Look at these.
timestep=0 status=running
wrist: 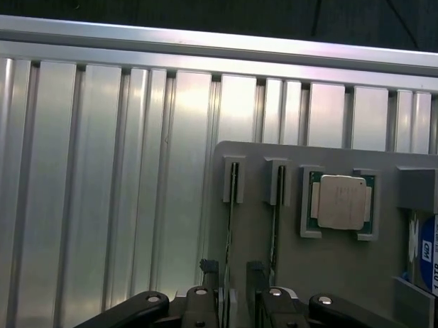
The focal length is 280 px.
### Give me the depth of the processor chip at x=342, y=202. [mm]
~223 millimeters

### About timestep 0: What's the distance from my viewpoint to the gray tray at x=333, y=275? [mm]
~234 millimeters

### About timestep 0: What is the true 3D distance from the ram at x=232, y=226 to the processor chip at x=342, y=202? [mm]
~91 millimeters

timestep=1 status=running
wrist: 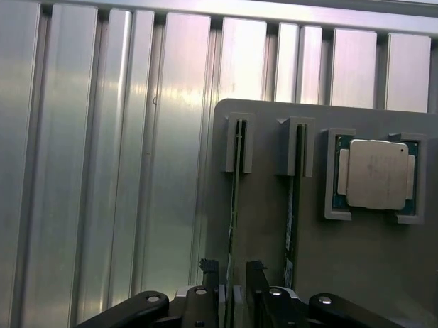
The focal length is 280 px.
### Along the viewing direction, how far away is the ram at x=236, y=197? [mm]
~165 millimeters

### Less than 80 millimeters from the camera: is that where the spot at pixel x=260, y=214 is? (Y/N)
N

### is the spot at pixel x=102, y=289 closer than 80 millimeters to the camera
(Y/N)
N

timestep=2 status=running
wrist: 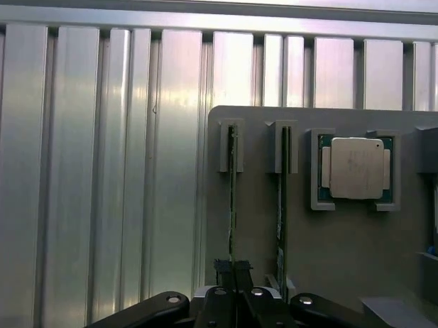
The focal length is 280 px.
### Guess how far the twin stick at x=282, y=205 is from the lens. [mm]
~190 millimeters

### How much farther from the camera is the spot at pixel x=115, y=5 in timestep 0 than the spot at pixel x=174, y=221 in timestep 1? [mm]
907 millimeters

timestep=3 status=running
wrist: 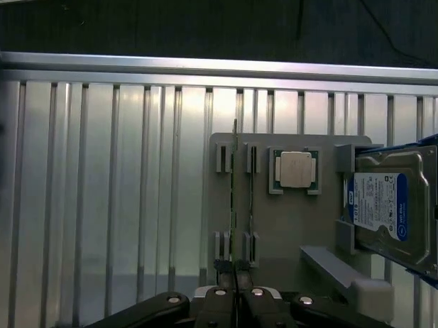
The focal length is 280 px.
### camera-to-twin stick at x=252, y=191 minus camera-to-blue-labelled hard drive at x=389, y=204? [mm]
~89 millimeters

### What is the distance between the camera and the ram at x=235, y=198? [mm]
~347 millimeters

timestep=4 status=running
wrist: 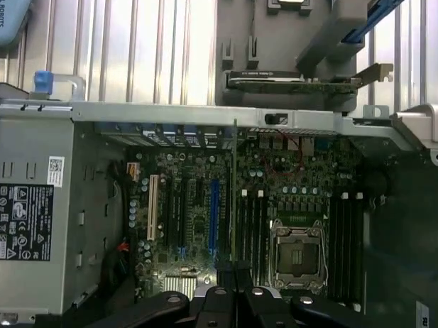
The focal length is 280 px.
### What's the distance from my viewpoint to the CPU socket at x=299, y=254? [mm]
~379 millimeters

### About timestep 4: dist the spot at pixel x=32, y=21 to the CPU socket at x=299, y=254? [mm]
~508 millimeters

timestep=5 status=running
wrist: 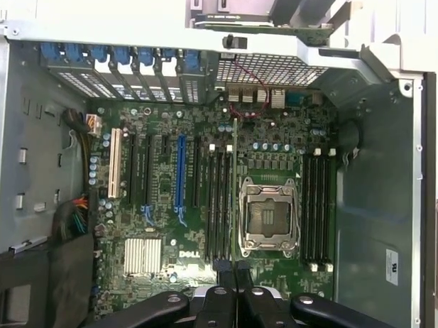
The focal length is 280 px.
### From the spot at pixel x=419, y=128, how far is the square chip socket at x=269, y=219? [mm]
~196 millimeters

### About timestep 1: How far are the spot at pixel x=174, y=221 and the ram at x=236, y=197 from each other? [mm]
~51 millimeters

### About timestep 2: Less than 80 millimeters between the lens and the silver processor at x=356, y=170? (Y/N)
N

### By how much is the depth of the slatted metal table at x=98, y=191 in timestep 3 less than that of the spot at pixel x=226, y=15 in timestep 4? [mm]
57 millimeters

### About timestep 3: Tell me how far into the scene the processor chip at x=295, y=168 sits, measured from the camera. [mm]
~338 millimeters

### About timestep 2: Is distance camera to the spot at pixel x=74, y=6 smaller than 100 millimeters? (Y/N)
N

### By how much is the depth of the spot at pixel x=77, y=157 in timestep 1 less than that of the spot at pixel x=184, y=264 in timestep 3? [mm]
161 millimeters

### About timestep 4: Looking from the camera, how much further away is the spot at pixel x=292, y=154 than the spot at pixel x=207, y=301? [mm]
~290 millimeters

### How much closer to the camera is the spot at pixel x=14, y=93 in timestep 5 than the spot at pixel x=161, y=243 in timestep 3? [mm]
131 millimeters

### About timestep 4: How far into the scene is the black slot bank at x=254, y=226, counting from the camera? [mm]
~381 millimeters

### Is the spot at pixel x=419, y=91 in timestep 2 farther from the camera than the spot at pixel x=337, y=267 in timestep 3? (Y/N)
N

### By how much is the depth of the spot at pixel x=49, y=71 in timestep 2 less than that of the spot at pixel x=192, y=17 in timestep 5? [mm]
161 millimeters

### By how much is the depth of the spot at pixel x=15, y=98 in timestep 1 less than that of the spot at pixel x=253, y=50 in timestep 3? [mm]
1033 millimeters

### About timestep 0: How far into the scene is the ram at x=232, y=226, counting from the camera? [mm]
~233 millimeters

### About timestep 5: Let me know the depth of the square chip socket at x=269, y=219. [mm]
~363 millimeters

